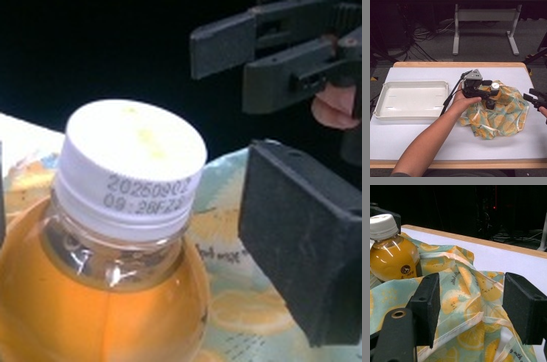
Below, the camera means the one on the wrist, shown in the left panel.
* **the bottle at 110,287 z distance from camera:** 0.095 metres.
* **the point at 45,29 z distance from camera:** 0.996 metres.
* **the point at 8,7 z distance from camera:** 0.995 metres.
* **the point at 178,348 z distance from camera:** 0.104 metres.
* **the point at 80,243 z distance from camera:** 0.093 metres.
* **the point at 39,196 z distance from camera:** 0.183 metres.
